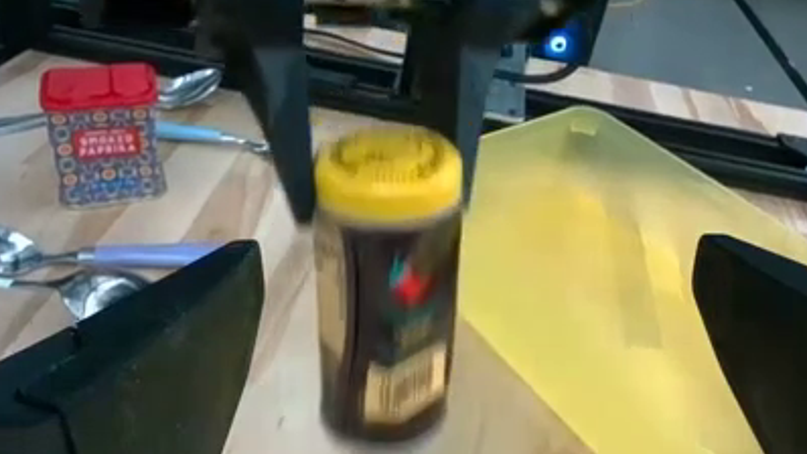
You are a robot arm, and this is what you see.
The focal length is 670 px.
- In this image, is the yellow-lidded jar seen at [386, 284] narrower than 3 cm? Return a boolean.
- False
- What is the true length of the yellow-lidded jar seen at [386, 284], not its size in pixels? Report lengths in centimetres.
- 11.1 cm.
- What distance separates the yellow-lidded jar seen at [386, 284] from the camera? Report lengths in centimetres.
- 20.6 cm.
